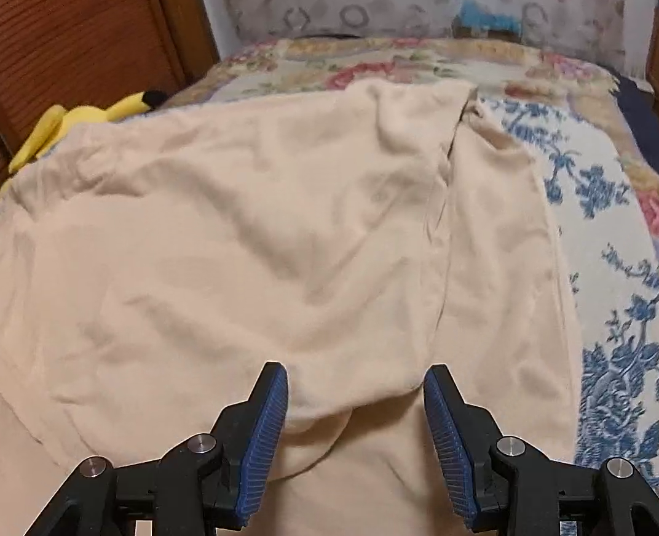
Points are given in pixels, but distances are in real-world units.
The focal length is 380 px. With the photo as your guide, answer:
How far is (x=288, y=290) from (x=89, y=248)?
0.574 ft

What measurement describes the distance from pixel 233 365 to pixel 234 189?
127mm

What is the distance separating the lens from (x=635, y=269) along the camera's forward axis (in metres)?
0.15

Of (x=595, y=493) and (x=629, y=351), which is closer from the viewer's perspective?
(x=595, y=493)

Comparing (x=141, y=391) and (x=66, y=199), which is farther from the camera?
(x=66, y=199)

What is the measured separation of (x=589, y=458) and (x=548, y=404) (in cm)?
3.1

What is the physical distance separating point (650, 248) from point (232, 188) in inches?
10.04

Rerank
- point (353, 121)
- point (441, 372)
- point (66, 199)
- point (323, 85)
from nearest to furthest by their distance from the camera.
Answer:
point (441, 372), point (353, 121), point (66, 199), point (323, 85)

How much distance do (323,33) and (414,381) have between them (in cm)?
215.6

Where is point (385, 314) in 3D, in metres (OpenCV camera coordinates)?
(0.023, 0.019, 0.152)

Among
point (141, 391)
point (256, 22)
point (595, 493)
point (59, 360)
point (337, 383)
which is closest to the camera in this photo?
point (595, 493)

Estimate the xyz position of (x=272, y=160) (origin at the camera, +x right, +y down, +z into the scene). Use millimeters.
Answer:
(-39, -71, 245)

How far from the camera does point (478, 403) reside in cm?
12.1

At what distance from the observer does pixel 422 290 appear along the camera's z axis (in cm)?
15.9

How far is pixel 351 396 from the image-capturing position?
125 mm

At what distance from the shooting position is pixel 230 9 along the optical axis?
182.1 cm

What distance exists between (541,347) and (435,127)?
154 millimetres

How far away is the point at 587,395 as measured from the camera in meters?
0.12

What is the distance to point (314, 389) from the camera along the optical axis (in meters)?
0.13

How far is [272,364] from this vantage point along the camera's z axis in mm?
118

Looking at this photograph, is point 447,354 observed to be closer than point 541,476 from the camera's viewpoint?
No

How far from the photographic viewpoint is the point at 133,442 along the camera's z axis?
5.47 inches

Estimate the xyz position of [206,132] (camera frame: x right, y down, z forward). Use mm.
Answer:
(-109, -119, 307)
